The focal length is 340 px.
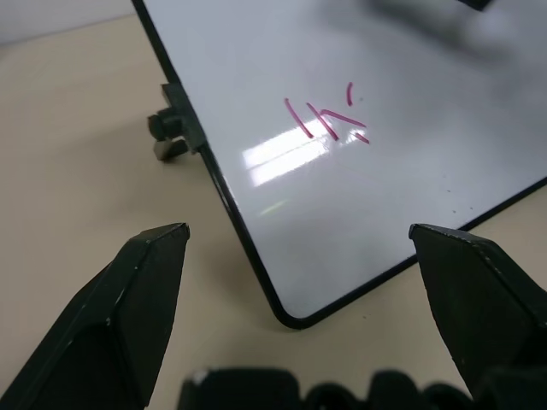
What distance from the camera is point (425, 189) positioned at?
0.186m

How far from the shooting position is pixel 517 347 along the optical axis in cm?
6.2

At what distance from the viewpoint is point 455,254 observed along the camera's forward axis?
3.21 inches

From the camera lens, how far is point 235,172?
0.160 metres

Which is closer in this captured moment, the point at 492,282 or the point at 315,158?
the point at 492,282

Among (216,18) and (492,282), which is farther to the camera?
(216,18)

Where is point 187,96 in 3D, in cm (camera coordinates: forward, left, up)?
(15.8, 4.0, 5.2)

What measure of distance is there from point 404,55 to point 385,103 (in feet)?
0.121

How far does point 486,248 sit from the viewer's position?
74 millimetres

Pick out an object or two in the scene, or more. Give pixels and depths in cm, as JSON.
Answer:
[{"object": "black knob", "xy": [168, 136], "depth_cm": 14.9}]

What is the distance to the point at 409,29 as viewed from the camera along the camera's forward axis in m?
0.204

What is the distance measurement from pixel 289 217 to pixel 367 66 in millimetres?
102

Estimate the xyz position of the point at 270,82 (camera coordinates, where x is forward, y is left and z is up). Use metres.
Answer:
(0.172, 0.001, 0.064)

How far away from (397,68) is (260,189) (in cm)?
11.4

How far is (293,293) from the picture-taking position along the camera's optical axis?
15.7 centimetres

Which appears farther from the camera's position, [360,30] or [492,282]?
[360,30]

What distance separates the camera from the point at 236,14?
0.174 meters

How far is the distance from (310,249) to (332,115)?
0.238ft
